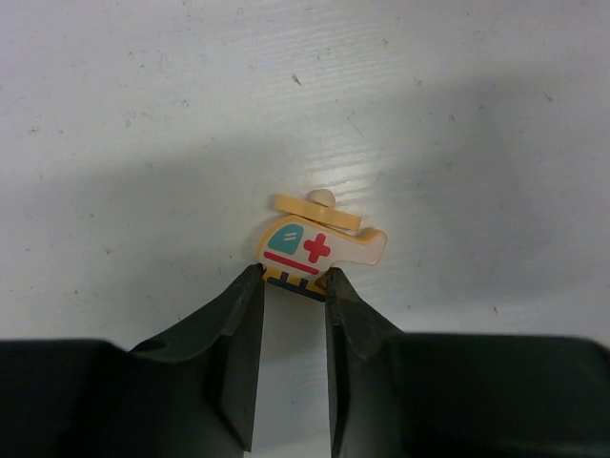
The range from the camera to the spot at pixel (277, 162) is 5.3 inches.
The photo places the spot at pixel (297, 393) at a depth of 5.7 inches.
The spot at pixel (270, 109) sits 5.2 inches from the camera.
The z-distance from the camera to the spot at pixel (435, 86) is 5.3 inches.
